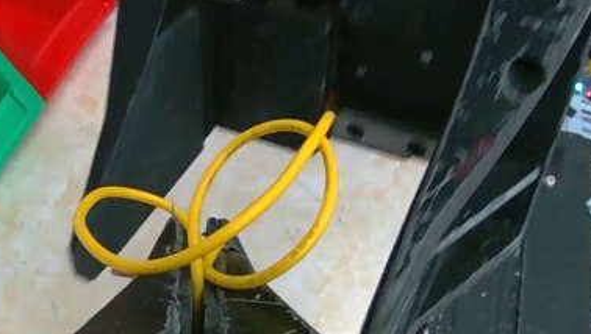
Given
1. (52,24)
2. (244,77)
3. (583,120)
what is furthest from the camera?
(583,120)

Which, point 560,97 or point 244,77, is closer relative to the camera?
point 560,97

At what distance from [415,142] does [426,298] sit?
5.4 centimetres

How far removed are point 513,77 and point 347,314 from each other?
0.34 m

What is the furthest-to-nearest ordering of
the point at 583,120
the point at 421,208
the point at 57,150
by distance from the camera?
1. the point at 583,120
2. the point at 57,150
3. the point at 421,208

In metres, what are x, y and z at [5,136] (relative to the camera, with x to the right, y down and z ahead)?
(-0.199, -0.021, 0.441)

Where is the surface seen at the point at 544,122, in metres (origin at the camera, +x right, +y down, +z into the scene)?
(0.060, -0.011, 0.175)

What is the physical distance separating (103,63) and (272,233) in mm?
196

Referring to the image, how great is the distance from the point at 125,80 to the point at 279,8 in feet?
0.16

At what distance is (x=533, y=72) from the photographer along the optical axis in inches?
6.13

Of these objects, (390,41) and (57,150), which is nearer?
(390,41)

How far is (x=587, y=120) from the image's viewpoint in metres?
0.61

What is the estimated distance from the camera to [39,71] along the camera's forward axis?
467 mm

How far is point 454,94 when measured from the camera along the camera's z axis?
0.643 feet

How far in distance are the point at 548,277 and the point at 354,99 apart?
1.178ft

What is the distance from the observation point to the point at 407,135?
0.21 meters

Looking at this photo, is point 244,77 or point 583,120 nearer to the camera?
point 244,77

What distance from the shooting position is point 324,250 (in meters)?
0.49

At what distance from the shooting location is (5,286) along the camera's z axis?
0.42 metres

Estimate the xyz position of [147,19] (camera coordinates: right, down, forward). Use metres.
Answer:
(-0.040, -0.040, 0.178)

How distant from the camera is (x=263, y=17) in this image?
199 millimetres

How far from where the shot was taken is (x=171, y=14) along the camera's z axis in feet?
0.60
